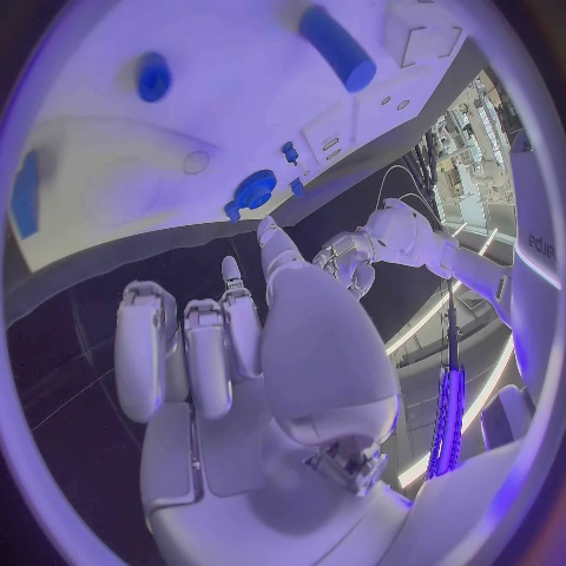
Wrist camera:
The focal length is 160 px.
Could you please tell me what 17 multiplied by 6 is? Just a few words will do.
It is 102.
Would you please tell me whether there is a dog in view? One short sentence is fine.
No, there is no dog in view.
Compare the depth of the surface at (x=217, y=222) and the surface at (x=166, y=237). Which is farther?
The surface at (x=217, y=222).
I want to know how far the gear at (x=254, y=189) is from the camera. I need it in m.
About 0.186 m.
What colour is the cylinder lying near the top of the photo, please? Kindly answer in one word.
Blue
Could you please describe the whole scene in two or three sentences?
A pale robotic hand with jointed fingers reaches towards a light-coloured surface that holds several parts, including a round toothed one and a cylinder. Another robotic hand and arm can be seen on the right. Behind them are a dark floor, bright strips of light and a cluttered background, all seen through a round, wide-angle view.
How far is the gear at (x=254, y=189) from the surface at (x=272, y=160)? I need it in m.
About 0.037 m.
The surface at (x=206, y=235) or the surface at (x=304, y=104), farther from camera?
The surface at (x=206, y=235).
